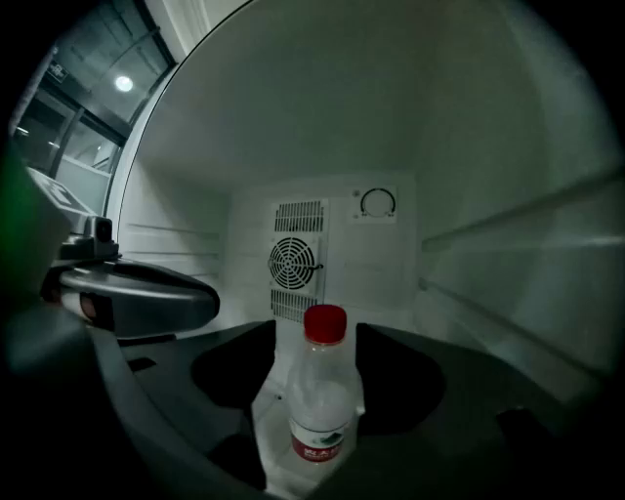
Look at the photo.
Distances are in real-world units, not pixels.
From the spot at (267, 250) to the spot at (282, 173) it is 0.130 meters.
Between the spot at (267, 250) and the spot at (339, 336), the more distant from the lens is the spot at (267, 250).
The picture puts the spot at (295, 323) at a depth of 0.229 meters.
